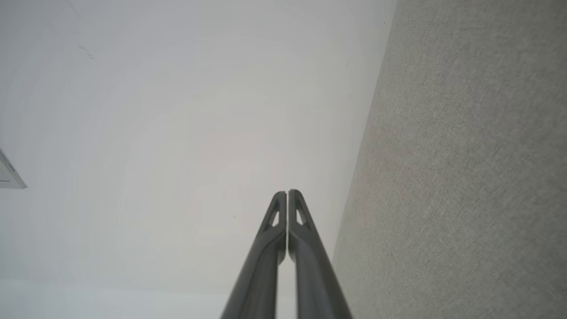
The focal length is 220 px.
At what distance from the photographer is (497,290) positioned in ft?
0.44

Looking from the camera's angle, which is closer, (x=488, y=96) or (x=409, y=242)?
(x=488, y=96)

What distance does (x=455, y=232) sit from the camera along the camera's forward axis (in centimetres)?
16.7

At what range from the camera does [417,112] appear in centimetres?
22.2

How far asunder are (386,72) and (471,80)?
0.16 meters

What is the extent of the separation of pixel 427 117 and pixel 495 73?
0.228ft

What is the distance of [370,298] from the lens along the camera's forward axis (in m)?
0.31

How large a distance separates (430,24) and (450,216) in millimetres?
184

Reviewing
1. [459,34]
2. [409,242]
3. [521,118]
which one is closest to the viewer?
[521,118]

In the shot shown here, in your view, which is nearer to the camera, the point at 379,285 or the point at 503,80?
the point at 503,80

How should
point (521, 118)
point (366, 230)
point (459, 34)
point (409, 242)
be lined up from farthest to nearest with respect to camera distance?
1. point (366, 230)
2. point (409, 242)
3. point (459, 34)
4. point (521, 118)

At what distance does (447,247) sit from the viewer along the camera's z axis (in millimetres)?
174

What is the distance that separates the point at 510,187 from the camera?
0.422 ft

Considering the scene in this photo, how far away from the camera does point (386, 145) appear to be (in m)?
0.28

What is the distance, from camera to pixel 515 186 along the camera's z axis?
12.5 centimetres

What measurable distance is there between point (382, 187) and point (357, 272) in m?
0.17

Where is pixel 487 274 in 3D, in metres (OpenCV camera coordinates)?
(0.137, 0.077, 0.141)

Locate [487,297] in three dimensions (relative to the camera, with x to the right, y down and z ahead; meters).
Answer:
(0.137, 0.092, 0.139)

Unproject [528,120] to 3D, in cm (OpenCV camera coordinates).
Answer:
(14.0, -2.2, 11.9)

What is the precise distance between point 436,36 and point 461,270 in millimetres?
204

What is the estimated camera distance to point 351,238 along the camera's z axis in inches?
16.45

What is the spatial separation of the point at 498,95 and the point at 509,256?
10.1 centimetres

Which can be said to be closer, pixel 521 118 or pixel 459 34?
pixel 521 118
